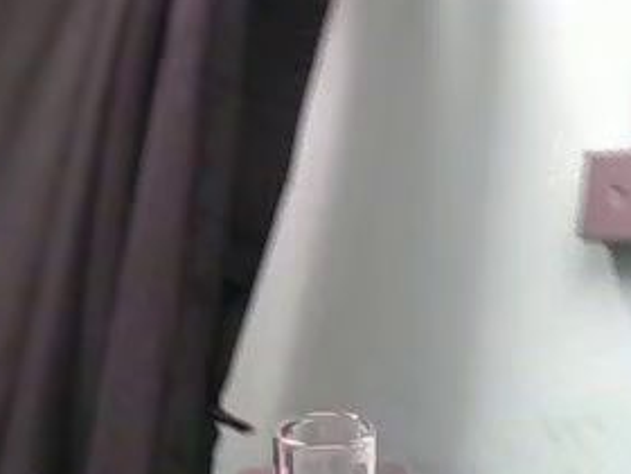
Tell me the distance between the camera and the surface at [300, 23]. Answer in a sentence. Answer: The surface at [300, 23] appears at a camera distance of 102.7 centimeters.
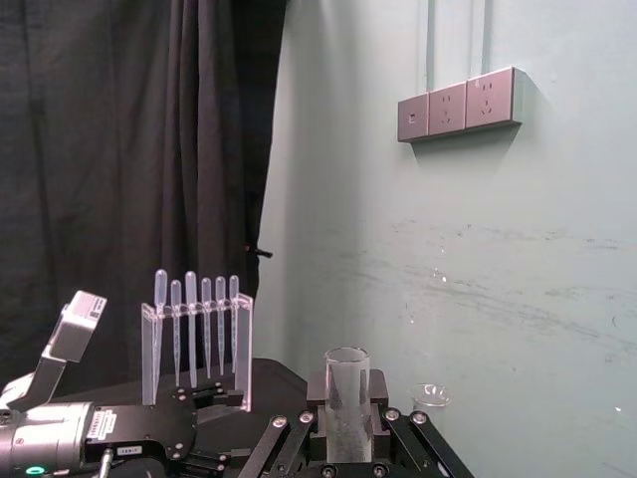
Tell me the distance between the camera and the surface at [594, 85]. Answer in a sentence. Answer: The surface at [594, 85] appears at a camera distance of 55.8 centimeters.
